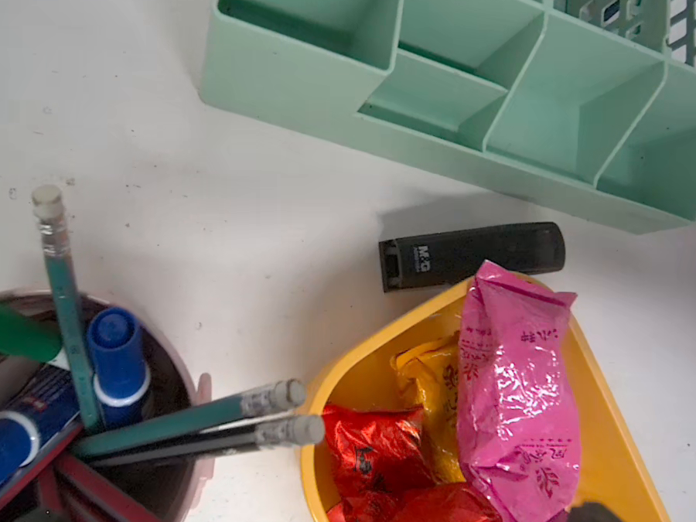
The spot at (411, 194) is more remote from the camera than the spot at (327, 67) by 9.6 cm.
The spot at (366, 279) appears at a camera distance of 31.9 cm.
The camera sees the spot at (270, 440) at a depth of 14.0 cm.
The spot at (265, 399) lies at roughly 14.1 cm from the camera.
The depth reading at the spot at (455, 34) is 30.0 cm.
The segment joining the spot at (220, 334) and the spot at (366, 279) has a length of 9.3 cm.
